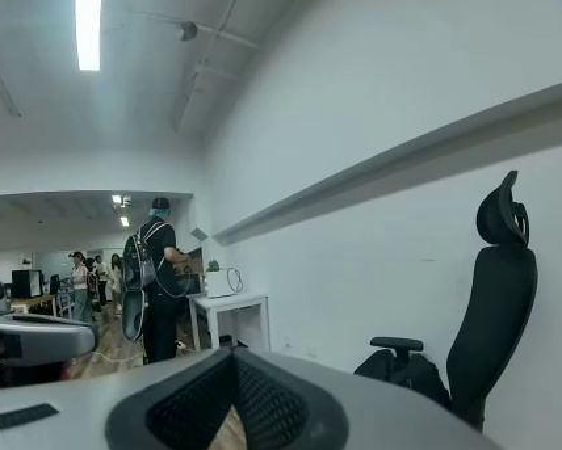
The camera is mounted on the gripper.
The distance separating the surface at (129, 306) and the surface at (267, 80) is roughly 7.1 feet.
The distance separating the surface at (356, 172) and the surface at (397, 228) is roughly 1.1 feet.
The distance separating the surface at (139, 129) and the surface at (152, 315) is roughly 8.0 feet.
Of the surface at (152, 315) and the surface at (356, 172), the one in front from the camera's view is the surface at (356, 172).
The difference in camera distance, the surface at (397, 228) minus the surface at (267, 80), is -1.8 feet.
